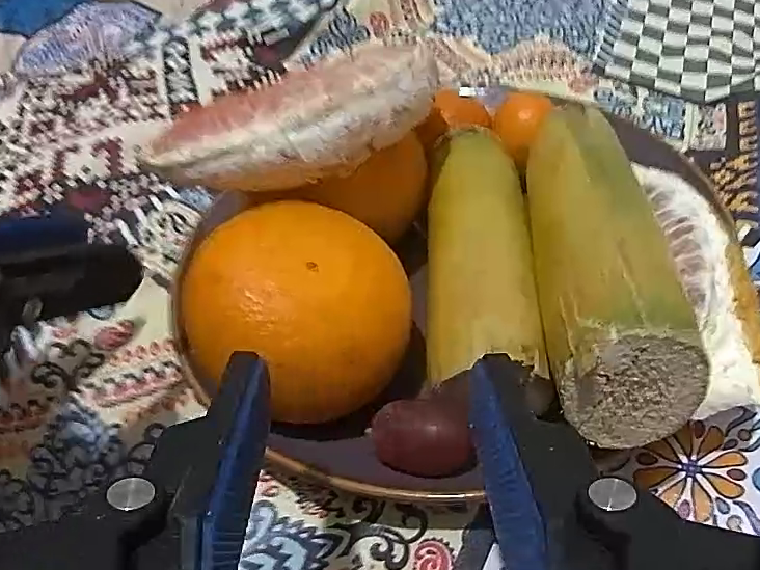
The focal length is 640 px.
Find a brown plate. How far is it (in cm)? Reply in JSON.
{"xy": [333, 451], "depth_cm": 16.4}
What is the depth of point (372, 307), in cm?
16.1
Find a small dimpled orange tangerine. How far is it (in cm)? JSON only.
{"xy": [293, 282], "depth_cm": 15.8}
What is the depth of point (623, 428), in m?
0.13
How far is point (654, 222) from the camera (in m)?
0.15
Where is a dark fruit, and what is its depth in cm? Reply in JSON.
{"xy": [421, 437], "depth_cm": 15.3}
